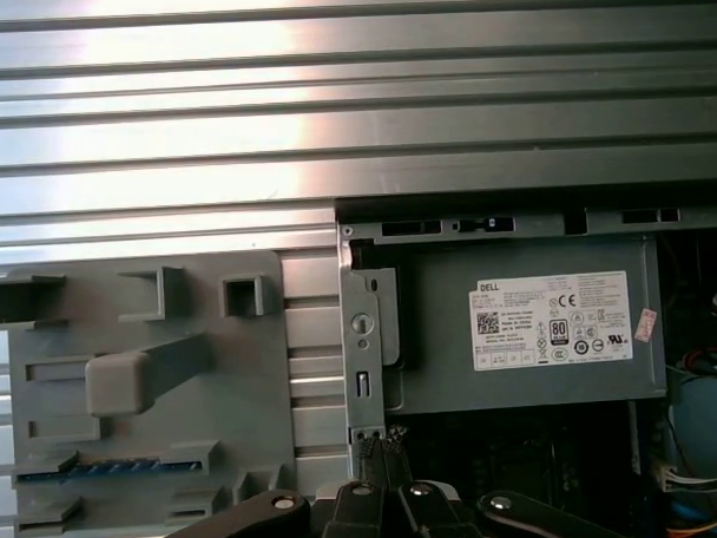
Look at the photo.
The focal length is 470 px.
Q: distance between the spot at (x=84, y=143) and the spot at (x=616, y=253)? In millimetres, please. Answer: 391 mm.
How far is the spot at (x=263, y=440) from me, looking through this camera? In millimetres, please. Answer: 364 mm.
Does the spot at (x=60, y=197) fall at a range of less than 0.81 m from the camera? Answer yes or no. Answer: Yes.
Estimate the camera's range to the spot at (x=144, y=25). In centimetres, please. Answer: 38 cm.
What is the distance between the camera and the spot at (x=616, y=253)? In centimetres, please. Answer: 22 cm.
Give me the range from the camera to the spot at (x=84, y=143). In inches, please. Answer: 15 in.
